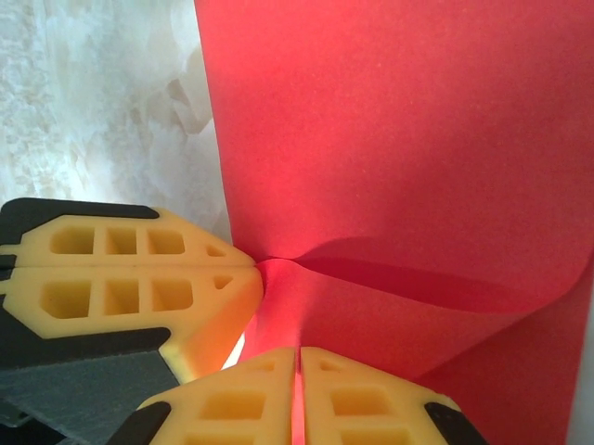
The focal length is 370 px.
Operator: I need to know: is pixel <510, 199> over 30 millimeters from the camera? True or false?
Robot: True.
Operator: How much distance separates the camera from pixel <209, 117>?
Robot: 119 millimeters.
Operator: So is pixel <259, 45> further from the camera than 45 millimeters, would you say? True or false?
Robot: True.
